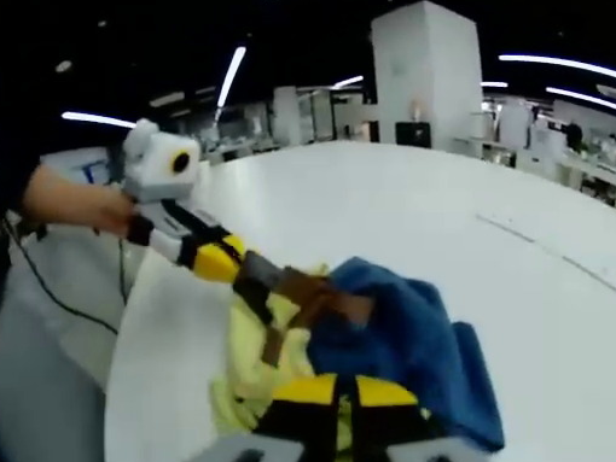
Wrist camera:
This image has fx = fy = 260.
Operator: How much distance separates the camera from the spot at pixel (361,356), in centimetres?
Robot: 12.2 centimetres.
Operator: How much distance separates the camera from the garment at (413,333), in centimetres?
Robot: 12.6 centimetres.
Operator: How much distance separates the camera from the spot at pixel (225,315), in centimetres?
Robot: 24.5 centimetres.
Operator: How much distance separates the camera from the spot at pixel (340,214), in centimetres?
Robot: 45.6 centimetres.
Operator: How much distance separates the camera from the spot at pixel (375,382), in centimetres?
Robot: 9.7 centimetres.
Operator: How much distance separates the camera from the spot at pixel (515,376), in centimetres?
Robot: 11.7 centimetres.
Operator: How far is the spot at pixel (492,95) from me, looking through this camera, in centimetres?
Robot: 446.4 centimetres.
Operator: In this picture, how far from the camera is the spot at pixel (426,364), in centimetres?
Robot: 11.7 centimetres.
